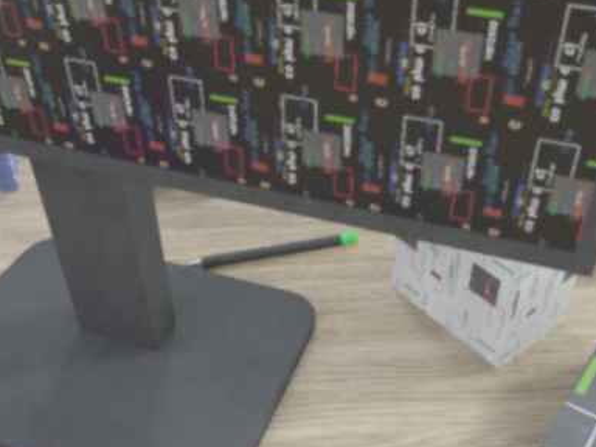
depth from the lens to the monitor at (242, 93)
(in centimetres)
31.6 cm
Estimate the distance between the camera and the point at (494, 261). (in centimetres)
42.6 cm
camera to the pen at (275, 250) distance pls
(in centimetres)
54.3 cm
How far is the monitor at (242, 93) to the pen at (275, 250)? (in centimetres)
23.8 cm
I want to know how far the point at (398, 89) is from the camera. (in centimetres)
29.0 cm
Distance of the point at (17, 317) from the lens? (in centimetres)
49.2 cm
